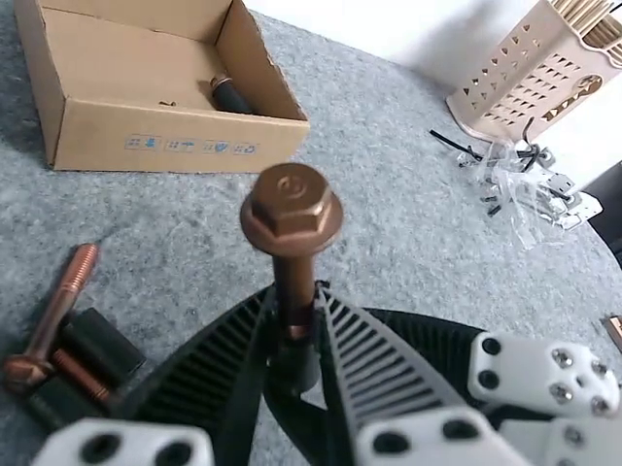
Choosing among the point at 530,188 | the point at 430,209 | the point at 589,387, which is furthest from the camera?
the point at 530,188

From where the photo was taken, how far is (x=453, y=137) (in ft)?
1.791

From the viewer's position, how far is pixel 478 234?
1.425 feet

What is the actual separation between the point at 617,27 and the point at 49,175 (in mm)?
641

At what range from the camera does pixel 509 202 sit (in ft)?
1.571

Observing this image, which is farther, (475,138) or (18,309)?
(475,138)

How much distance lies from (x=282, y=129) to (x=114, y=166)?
103 mm

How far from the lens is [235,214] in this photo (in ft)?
0.931

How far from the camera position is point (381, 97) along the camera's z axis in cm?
50.0

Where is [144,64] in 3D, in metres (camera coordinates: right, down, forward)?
(-0.122, -0.123, 0.320)

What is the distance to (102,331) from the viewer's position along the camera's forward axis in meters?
0.189

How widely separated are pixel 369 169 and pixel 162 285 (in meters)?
0.231

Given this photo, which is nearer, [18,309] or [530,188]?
[18,309]

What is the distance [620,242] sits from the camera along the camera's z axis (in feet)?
3.252

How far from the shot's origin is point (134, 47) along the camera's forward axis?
32.5cm

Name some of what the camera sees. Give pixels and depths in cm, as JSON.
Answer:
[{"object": "loose bolt", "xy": [55, 305], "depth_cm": 19.0}]

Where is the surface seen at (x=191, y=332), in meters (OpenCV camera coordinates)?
(-0.061, 0.050, 0.223)

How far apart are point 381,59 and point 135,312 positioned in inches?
18.58
